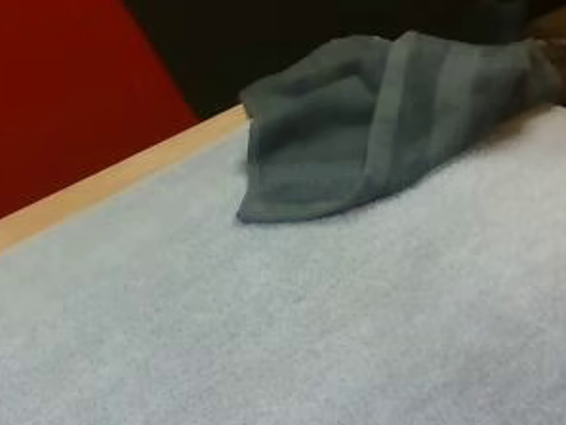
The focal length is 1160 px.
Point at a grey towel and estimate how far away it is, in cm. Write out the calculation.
Pixel: (366, 113)
Endpoints: (248, 157), (541, 55)
Size in the image = √((541 - 248)² + (157 - 55)²) = 310 px
Actual size ≈ 24.4 cm
Depth = focal length × actual size / size in the image = 1160 × 24.4 / 310 = 91.3 cm
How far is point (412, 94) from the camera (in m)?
0.887
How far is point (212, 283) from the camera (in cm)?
73.7
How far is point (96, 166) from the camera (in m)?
1.324
